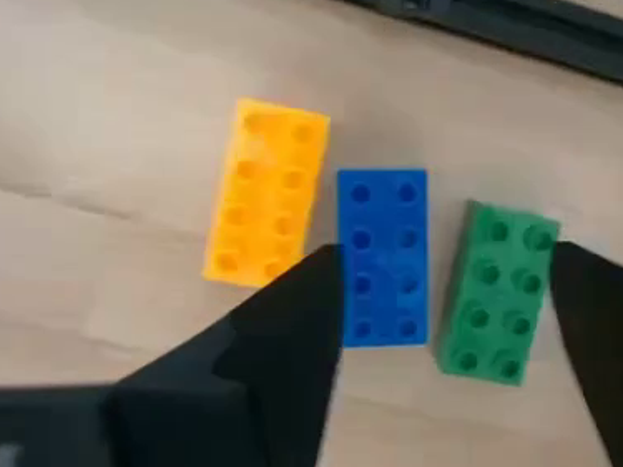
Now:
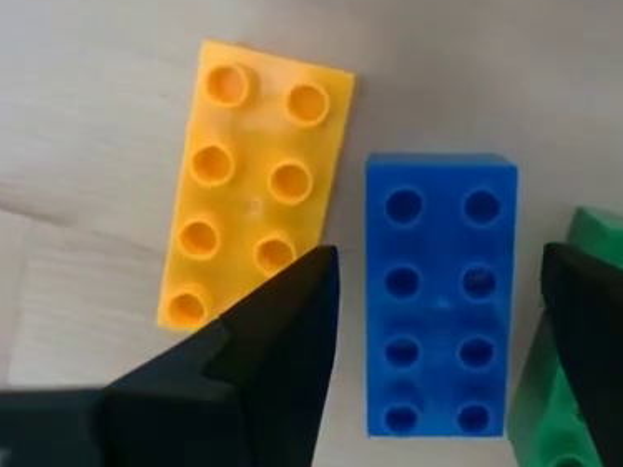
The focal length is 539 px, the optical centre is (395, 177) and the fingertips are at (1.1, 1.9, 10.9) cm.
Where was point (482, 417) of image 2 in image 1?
[413, 327]
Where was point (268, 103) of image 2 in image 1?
[280, 134]
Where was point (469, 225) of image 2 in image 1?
[400, 203]
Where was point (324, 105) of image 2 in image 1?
[313, 135]
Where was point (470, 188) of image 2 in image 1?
[400, 181]
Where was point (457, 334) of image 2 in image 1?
[395, 272]
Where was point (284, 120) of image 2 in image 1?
[290, 144]
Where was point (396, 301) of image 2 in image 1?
[357, 251]
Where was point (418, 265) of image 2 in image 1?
[369, 228]
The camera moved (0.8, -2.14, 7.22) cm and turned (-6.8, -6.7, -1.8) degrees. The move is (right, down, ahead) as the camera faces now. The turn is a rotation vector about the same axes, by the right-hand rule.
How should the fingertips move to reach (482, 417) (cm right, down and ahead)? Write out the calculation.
Match in image 1: (413, 327)
Lens distortion: small
Without the rotation = (413, 327) rotated by (6.8, 6.7, 1.8) degrees = (472, 263)
Shift in y = 263 − 417 = -154 px
Pixels from centre = 263 − 177 = 86 px
Depth = (focal length × move down − pixels from centre × move ahead) ÷ shift = (539 × (-2.14) − 86 × 7.22) ÷ (-154) = (-1153.46 − 620.92) ÷ (-154) = -1774.38 ÷ (-154) = 11.5 cm
Right of the camera = (x − centre x) × depth ÷ focal length = (482 − 395) × 11.5 ÷ 539 = 1.9 cm
Down from the camera = (y − centre y) × depth ÷ focal length = (417 − 177) × 11.5 ÷ 539 = 5.1 cm
Offset = (right, down, depth) − fingertips = (1.9, 5.1, 11.5) − (1.1, 1.9, 10.9) = (0.8, 3.2, 0.6) cm
Between the fingers? no
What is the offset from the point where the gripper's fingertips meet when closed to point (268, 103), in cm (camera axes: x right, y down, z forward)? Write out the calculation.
Match in image 1: (280, 134)
Lens distortion: small
Without the rotation = (280, 134) rotated by (6.8, 6.7, 1.8) degrees = (346, 67)
Shift in x = 346 − 268 = 78 px
Pixels from centre = 346 − 395 = -49 px
Depth = (focal length × move right − pixels from centre × move ahead) ÷ shift = (539 × 0.8 − (-49) × 7.22) ÷ 78 = (431.2 − (-353.78)) ÷ 78 = 784.98 ÷ 78 = 10.1 cm
Right of the camera = (x − centre x) × depth ÷ focal length = (268 − 395) × 10.1 ÷ 539 = -2.4 cm
Down from the camera = (y − centre y) × depth ÷ focal length = (103 − 177) × 10.1 ÷ 539 = -1.4 cm
Offset = (right, down, depth) − fingertips = (-2.4, -1.4, 10.1) − (1.1, 1.9, 10.9) = (-3.5, -3.3, -0.8) cm
Between the fingers? no
